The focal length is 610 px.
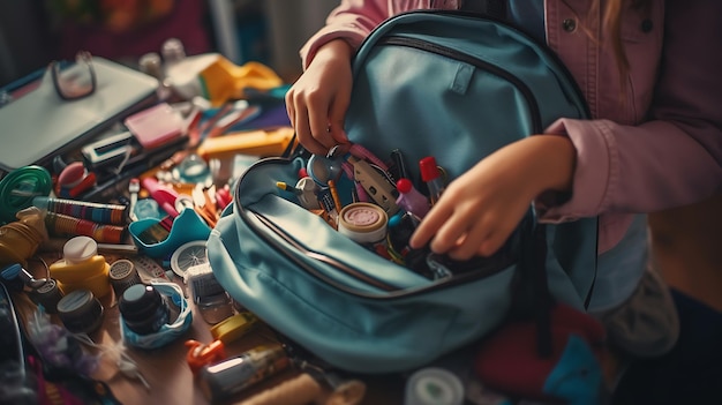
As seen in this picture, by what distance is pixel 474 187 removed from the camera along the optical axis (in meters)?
0.47

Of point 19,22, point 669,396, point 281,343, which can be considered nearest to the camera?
point 281,343

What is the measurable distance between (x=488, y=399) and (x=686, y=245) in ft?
3.08

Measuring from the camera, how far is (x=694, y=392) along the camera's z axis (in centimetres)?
70

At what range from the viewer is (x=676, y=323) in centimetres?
76

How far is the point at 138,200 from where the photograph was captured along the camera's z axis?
2.38 feet

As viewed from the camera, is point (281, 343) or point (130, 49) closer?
point (281, 343)

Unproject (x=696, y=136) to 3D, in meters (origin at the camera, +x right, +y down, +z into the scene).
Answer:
(0.29, -0.06, 0.52)

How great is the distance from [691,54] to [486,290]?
0.89ft

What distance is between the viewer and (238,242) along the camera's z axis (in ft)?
1.90

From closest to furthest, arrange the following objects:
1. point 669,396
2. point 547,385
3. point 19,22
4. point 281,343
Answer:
point 547,385
point 281,343
point 669,396
point 19,22

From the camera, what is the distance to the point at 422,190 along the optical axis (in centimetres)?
58

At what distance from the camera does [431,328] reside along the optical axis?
478mm

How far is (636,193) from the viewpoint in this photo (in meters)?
0.50

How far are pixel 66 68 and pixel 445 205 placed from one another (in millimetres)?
645

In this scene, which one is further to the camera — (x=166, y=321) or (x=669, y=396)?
(x=669, y=396)

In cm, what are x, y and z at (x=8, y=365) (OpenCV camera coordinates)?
(-29, 13, 50)

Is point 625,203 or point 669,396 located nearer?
point 625,203

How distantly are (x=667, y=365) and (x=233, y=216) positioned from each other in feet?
1.81

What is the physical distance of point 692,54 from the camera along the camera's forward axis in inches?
20.5

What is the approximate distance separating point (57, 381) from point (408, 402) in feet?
0.99

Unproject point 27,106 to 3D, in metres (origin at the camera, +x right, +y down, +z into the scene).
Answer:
(-0.44, -0.13, 0.80)

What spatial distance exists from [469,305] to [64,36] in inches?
53.3
